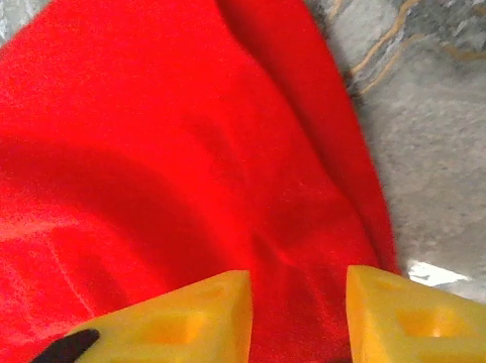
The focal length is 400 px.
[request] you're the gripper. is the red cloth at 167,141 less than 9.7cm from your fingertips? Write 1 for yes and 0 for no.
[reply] 1
